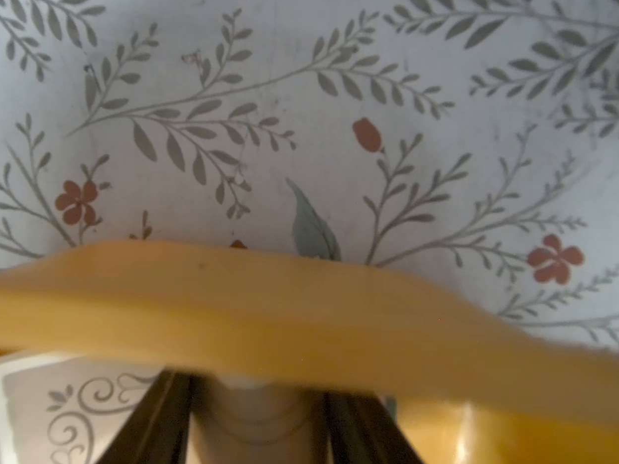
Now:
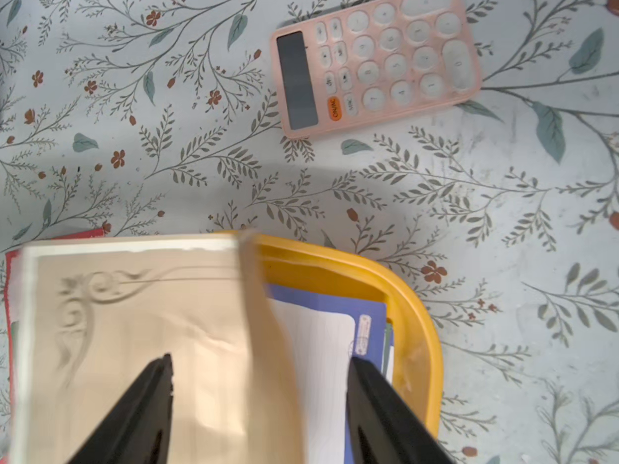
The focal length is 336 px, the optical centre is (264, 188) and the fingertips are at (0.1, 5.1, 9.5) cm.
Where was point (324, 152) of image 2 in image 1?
out of view
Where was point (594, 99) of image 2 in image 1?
out of view
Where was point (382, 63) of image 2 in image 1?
out of view
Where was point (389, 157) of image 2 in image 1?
out of view
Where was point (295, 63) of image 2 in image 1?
out of view
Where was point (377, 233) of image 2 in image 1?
[428, 179]
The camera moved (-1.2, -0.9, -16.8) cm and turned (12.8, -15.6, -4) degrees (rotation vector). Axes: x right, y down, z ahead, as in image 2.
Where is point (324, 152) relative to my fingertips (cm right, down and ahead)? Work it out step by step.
Match in image 1: out of view, so can't triangulate
Depth by eye ≈ 26.5 cm
Right of the camera ≈ 4.8 cm
Down from the camera ≈ -2.7 cm
From the fingertips = (right, down, depth) - fingertips = (4.8, -2.7, 26.5) - (0.1, 5.1, 9.5) = (4.7, -7.8, 17.0) cm
Between the fingers? no
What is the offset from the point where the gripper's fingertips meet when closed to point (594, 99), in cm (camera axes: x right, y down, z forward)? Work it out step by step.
Match in image 1: out of view, so can't triangulate
Depth by eye ≈ 21.9 cm
Right of the camera ≈ 21.6 cm
Down from the camera ≈ -5.4 cm
From the fingertips = (right, down, depth) - fingertips = (21.6, -5.4, 21.9) - (0.1, 5.1, 9.5) = (21.5, -10.5, 12.4) cm
Between the fingers? no
